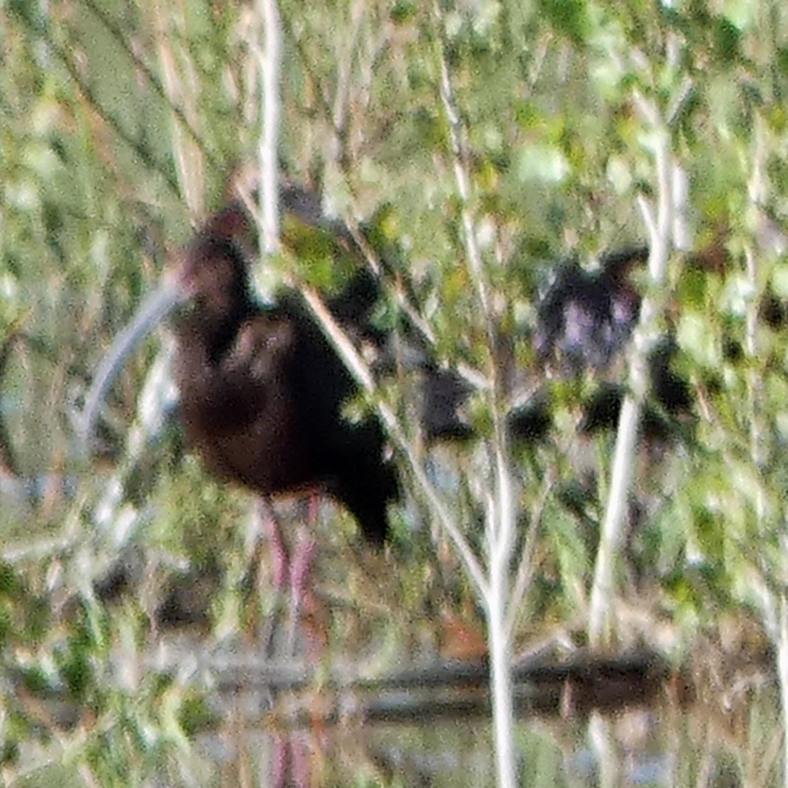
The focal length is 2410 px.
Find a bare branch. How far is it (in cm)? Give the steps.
Position in the image: (635, 375)
Edge pixels: (595, 647), (655, 107)
Apparent span = sqrt((655 - 595)**2 + (647 - 107)**2) = 543 px
Real span ~ 39.2 cm
Distance = focal length * real span / apparent span = 2410 * 39.2 / 543 = 174.0 cm
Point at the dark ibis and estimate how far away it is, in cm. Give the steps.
Position in the image: (263, 375)
Edge pixels: (175, 255), (383, 539)
Apparent span = sqrt((383 - 175)**2 + (539 - 255)**2) = 352 px
Real span ~ 29.7 cm
Distance = focal length * real span / apparent span = 2410 * 29.7 / 352 = 203.3 cm
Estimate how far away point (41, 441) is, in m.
2.58
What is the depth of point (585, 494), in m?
2.12
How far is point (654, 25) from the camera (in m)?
1.61
